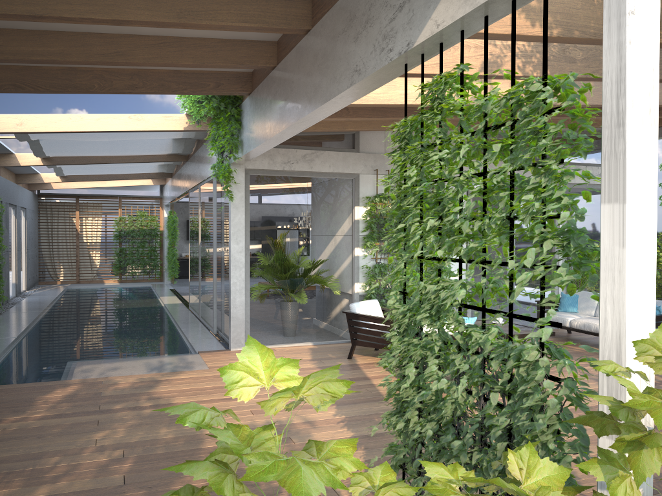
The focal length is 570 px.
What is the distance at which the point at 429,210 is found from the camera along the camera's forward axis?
2.99m

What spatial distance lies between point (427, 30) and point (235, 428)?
8.24 ft

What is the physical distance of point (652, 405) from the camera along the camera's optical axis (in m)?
1.20

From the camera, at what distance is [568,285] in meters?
2.23

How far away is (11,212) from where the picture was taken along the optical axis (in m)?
15.2

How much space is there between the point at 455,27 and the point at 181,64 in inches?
139

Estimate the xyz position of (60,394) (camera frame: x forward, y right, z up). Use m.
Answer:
(5.99, -2.83, -1.54)

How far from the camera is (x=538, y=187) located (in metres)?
2.38

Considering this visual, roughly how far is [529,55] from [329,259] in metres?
4.29

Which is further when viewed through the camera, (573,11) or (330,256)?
(330,256)

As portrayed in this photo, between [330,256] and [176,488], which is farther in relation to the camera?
[330,256]

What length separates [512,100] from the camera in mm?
2386

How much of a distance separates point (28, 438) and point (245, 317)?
393cm

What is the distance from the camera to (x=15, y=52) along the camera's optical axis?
507 cm

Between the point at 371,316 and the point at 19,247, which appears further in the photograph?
the point at 19,247

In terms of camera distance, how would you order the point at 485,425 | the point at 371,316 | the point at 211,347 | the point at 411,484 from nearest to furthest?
the point at 485,425, the point at 411,484, the point at 371,316, the point at 211,347

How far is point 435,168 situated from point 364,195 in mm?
6116

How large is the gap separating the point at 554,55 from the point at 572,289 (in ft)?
14.4

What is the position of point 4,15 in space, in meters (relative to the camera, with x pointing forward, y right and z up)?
(4.08, -2.32, 1.66)

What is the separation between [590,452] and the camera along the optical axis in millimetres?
2306

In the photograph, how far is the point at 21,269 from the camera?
16.1 metres

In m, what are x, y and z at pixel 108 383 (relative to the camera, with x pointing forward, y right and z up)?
(6.47, -2.51, -1.53)

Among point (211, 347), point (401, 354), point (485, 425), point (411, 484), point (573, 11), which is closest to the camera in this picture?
point (485, 425)
